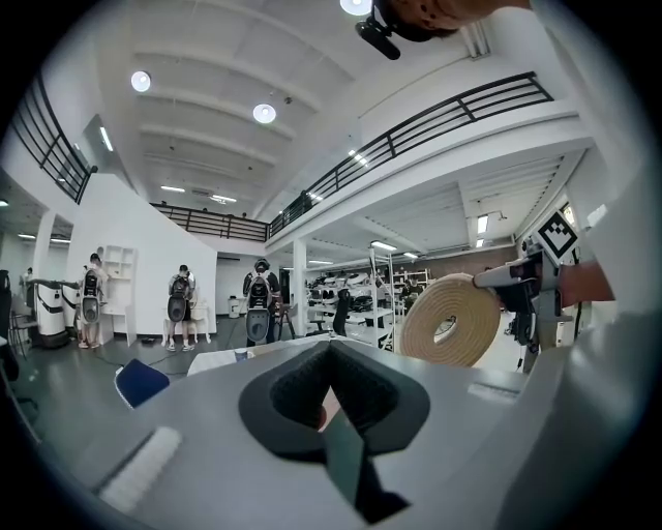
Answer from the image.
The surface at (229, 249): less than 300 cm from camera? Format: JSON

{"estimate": false}

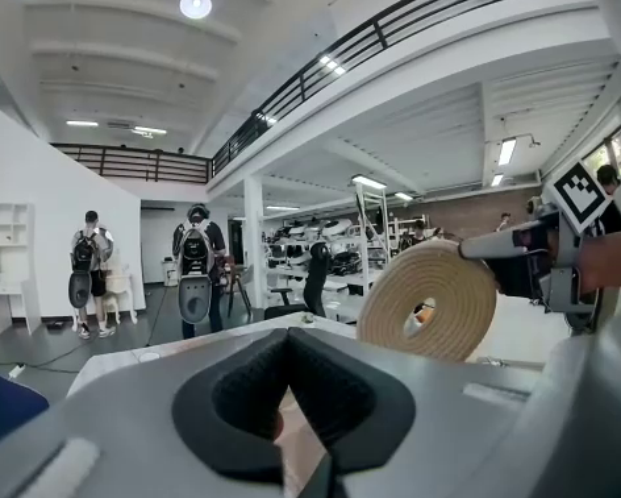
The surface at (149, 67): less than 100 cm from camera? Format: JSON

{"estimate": false}

